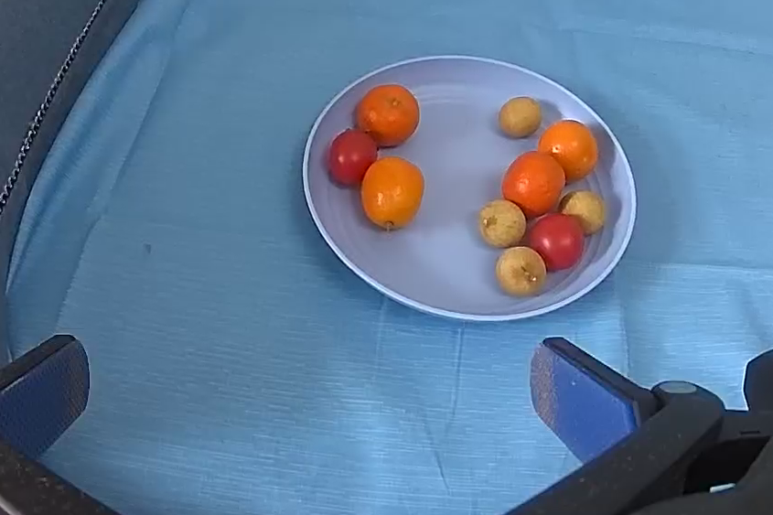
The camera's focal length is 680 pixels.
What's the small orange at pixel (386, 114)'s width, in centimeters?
3.8 centimeters.

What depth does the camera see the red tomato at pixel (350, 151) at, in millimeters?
394 millimeters.

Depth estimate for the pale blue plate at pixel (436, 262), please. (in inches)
14.6 inches.

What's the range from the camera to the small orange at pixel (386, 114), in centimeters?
40.9 centimeters.

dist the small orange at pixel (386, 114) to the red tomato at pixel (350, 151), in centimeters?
3.5 centimeters.

